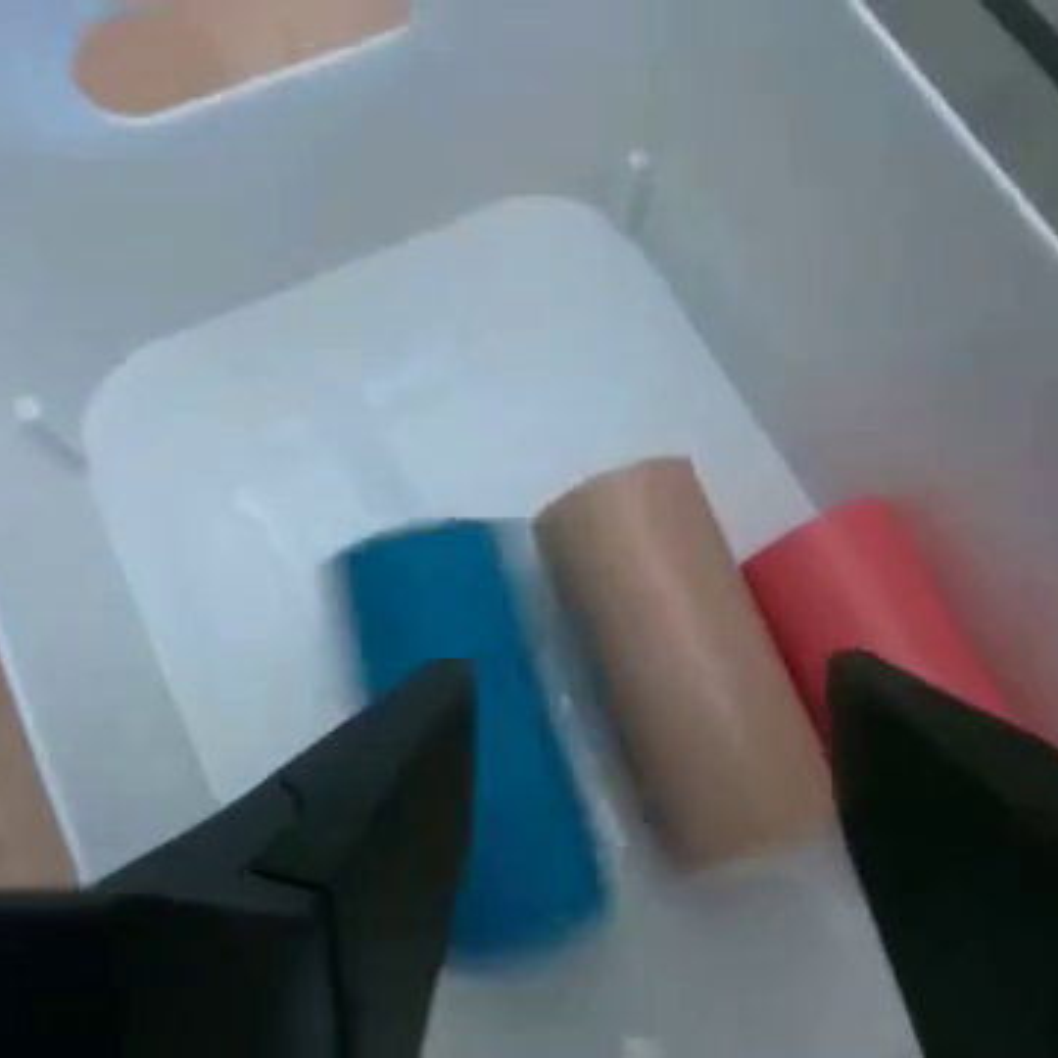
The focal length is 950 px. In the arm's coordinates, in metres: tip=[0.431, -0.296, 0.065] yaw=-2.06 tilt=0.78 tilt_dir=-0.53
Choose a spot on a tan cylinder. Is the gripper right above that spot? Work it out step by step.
Tan cylinder: at (674, 692)
Spot straight below the gripper: (600, 786)
Error right in the image ≈ 0.009 m
Error up in the image ≈ 0.009 m
Image right, in the arm's axes = (cos(yaw), sin(yaw)) = (cos(-2.06), sin(-2.06)) = (-0.470, -0.883)
Image up, in the arm's axes = (-sin(yaw), cos(yaw)) = (0.883, -0.470)
Move = error right × image right + error up × image up = 0.009 × (-0.470, -0.883) + 0.009 × (0.883, -0.470) = (0.004, -0.012) m
New position = tip + move = (0.431, -0.296) + (0.004, -0.012) = (0.435, -0.308) m
Distance to move = √(0.004² + (-0.012)²) = 0.013 m
Lined up (within 0.02 m)? 0.013 < 0.02, so yes
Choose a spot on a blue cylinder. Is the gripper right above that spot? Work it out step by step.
Blue cylinder: at (515, 771)
Spot straight below the gripper: (600, 786)
Error right in the image ≈ -0.015 m
Error up in the image ≈ -0.002 m
Image right, in the arm's axes = (cos(yaw), sin(yaw)) = (cos(-2.06), sin(-2.06)) = (-0.470, -0.883)
Image up, in the arm's axes = (-sin(yaw), cos(yaw)) = (0.883, -0.470)
Move = error right × image right + error up × image up = -0.015 × (-0.470, -0.883) + (-0.002) × (0.883, -0.470) = (0.005, 0.014) m
New position = tip + move = (0.431, -0.296) + (0.005, 0.014) = (0.436, -0.282) m
Distance to move = √(0.005² + 0.014²) = 0.015 m
Lined up (within 0.02 m)? 0.015 < 0.02, so yes
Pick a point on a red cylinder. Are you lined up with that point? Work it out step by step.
Red cylinder: at (880, 601)
Spot straight below the gripper: (600, 786)
Error right in the image ≈ 0.042 m
Error up in the image ≈ 0.023 m
Image right, in the arm's axes = (cos(yaw), sin(yaw)) = (cos(-2.06), sin(-2.06)) = (-0.470, -0.883)
Image up, in the arm's axes = (-sin(yaw), cos(yaw)) = (0.883, -0.470)
Move = error right × image right + error up × image up = 0.042 × (-0.470, -0.883) + 0.023 × (0.883, -0.470) = (0.001, -0.048) m
New position = tip + move = (0.431, -0.296) + (0.001, -0.048) = (0.432, -0.344) m
Distance to move = √(0.001² + (-0.048)²) = 0.048 m
Lined up (within 0.02 m)? 0.048 ≥ 0.02, so no
